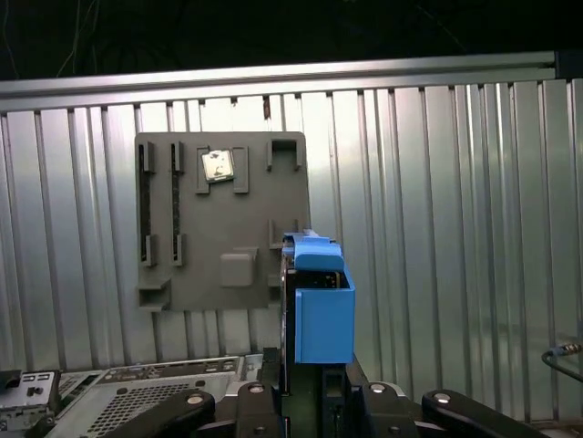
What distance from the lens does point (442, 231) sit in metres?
0.466

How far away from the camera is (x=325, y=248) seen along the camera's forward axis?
0.414ft

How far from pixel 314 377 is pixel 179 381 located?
1.044 ft

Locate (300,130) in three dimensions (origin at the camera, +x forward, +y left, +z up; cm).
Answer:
(45.2, -1.1, 11.6)

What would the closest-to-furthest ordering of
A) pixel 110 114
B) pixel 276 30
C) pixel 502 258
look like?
1. pixel 110 114
2. pixel 502 258
3. pixel 276 30

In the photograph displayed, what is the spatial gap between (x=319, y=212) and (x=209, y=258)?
147 millimetres

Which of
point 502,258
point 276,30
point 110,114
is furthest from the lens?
point 276,30

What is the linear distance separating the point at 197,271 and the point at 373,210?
0.233 meters

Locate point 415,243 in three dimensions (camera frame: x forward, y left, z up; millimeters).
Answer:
(464, -160, -25)

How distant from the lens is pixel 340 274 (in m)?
0.123

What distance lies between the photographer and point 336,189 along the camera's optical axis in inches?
18.03

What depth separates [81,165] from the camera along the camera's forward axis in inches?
17.23

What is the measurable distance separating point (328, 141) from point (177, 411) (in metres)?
0.398

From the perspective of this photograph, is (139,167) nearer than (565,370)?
Yes

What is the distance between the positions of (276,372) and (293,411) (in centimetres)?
1.4

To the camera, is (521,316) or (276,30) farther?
(276,30)

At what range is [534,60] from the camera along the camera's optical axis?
18.22 inches

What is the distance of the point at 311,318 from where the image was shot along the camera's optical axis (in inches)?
4.48

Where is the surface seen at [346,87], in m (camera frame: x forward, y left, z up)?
(0.452, -0.069, 0.172)

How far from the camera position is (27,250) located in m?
0.437

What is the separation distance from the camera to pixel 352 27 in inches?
49.40

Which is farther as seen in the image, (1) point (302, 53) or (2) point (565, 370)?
(1) point (302, 53)

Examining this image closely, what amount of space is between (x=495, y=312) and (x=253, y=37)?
115.0cm
